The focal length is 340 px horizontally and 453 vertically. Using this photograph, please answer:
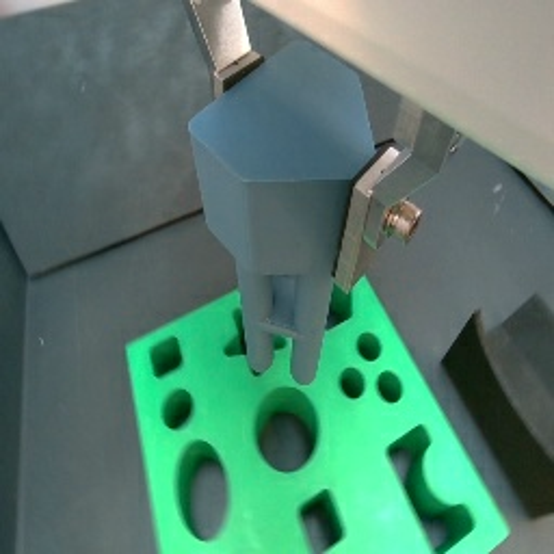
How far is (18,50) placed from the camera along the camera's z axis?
369 millimetres

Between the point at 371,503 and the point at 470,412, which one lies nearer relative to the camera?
the point at 371,503

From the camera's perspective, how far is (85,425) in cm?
32.9

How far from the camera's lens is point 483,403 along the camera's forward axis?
0.30 meters

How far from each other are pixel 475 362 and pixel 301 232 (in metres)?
0.25

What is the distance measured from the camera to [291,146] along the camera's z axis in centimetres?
12.5

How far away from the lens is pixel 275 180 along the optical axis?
0.12 m

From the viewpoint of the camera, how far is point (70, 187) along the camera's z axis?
0.40m

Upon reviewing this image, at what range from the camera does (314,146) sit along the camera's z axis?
4.90 inches

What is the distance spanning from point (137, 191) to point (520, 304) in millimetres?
460

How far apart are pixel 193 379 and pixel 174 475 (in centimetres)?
5.9

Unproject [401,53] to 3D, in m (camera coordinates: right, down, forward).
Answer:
(0.026, -0.034, 0.067)

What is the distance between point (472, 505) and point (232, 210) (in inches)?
9.60

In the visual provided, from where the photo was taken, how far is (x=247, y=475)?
25.9 cm

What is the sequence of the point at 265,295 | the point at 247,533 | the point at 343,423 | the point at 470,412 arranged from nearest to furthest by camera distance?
the point at 265,295 → the point at 247,533 → the point at 343,423 → the point at 470,412

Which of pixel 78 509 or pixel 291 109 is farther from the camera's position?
pixel 78 509

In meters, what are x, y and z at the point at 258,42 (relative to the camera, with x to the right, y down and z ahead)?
(-0.015, -0.232, 0.439)

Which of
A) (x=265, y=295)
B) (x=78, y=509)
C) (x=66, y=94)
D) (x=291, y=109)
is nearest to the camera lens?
(x=291, y=109)

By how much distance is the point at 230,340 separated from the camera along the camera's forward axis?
1.022 ft

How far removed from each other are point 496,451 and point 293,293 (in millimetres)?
241

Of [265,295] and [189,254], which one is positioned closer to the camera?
[265,295]

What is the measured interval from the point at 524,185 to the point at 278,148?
1.581 ft

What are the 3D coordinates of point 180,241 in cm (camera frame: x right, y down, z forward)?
(-11.4, -3.6, 43.0)
